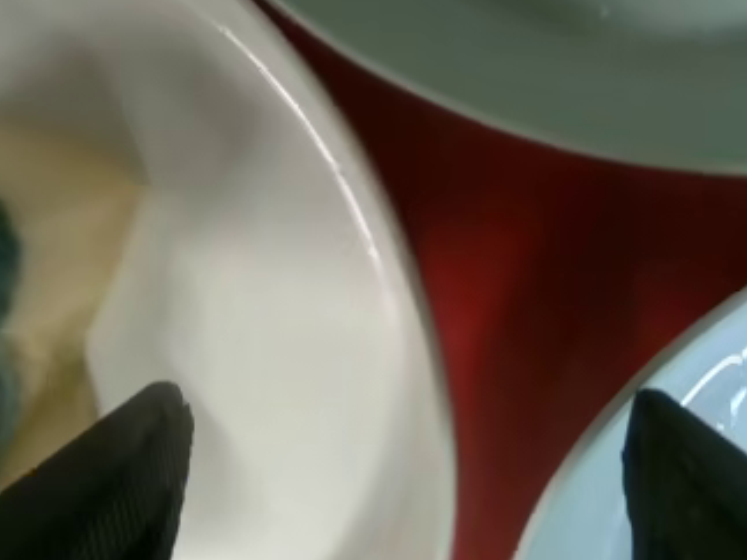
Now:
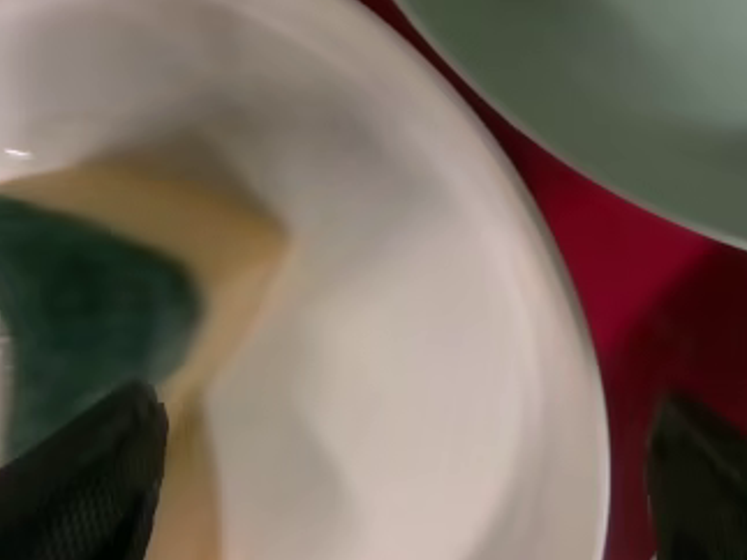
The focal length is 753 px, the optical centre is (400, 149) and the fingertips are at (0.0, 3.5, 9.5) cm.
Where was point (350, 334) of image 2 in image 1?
[212, 273]
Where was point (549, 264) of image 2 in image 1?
[381, 194]
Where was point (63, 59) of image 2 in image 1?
out of view
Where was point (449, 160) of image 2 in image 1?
[278, 82]
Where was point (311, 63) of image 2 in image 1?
out of view
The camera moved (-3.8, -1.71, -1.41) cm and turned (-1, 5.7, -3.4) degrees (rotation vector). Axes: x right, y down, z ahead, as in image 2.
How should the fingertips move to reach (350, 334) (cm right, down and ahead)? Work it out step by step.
Match in image 1: (212, 273)
Lens distortion: small
Corrected for the turn = (212, 273) rotated by (1, -5.7, 3.4) degrees = (124, 249)
Disparity in x = 124 - 350 = -226 px
Pixels from centre = 124 - 400 = -276 px
Depth = (focal length * move right - pixels from centre * move ahead) / disparity = (753 * (-3.8) - (-276) * (-1.41)) / (-226) = (-2861.4 - 389.16) / (-226) = -3250.56 / (-226) = 14.4 cm
Right of the camera = (x - centre x) * depth / focal length = (350 - 400) * 14.4 / 753 = -1.0 cm
Down from the camera = (y - centre y) * depth / focal length = (334 - 149) * 14.4 / 753 = 3.5 cm
From the fingertips = (right, down, depth) - fingertips = (-1.0, 3.5, 14.4) - (0.0, 3.5, 9.5) = (-1.0, 0.0, 4.9) cm
If I closed now, would that point be between the fingertips? no
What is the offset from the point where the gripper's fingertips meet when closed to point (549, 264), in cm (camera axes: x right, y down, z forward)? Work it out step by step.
Match in image 1: (381, 194)
Lens distortion: small
Corrected for the turn = (381, 194) rotated by (1, -5.7, 3.4) degrees = (303, 178)
Disparity in x = 303 - 549 = -246 px
Pixels from centre = 303 - 400 = -97 px
Depth = (focal length * move right - pixels from centre * move ahead) / disparity = (753 * (-3.8) - (-97) * (-1.41)) / (-246) = (-2861.4 - 136.77) / (-246) = -2998.17 / (-246) = 12.2 cm
Right of the camera = (x - centre x) * depth / focal length = (549 - 400) * 12.2 / 753 = 2.4 cm
Down from the camera = (y - centre y) * depth / focal length = (264 - 149) * 12.2 / 753 = 1.9 cm
From the fingertips = (right, down, depth) - fingertips = (2.4, 1.9, 12.2) - (0.0, 3.5, 9.5) = (2.4, -1.6, 2.7) cm
If I closed now, would that point be between the fingertips? no
